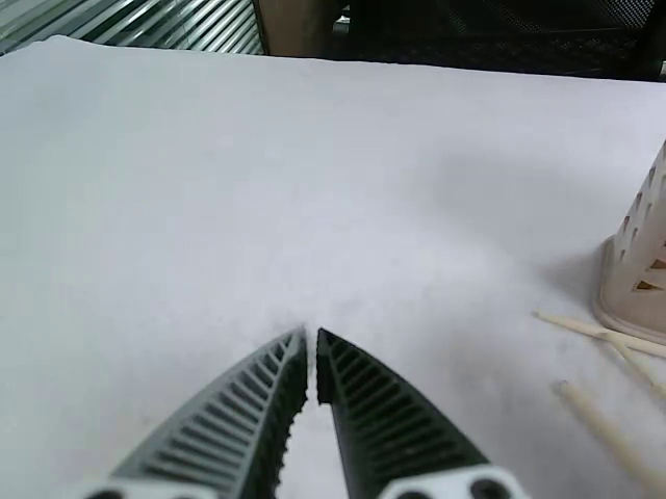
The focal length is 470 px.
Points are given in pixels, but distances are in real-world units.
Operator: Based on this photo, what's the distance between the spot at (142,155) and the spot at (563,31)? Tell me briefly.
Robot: Roughly 20.6 inches in a straight line.
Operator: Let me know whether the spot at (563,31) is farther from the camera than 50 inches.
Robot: No
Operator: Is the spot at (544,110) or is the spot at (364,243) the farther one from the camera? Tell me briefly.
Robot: The spot at (544,110) is farther.
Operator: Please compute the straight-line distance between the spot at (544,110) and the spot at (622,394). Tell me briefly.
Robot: Approximately 8.9 inches.
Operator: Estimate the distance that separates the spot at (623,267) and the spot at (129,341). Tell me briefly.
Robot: The distance is about 9.9 inches.
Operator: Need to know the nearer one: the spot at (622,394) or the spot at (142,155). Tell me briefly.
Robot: The spot at (622,394) is the nearer one.
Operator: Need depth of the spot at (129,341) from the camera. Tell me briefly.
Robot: 9.9 inches from the camera.
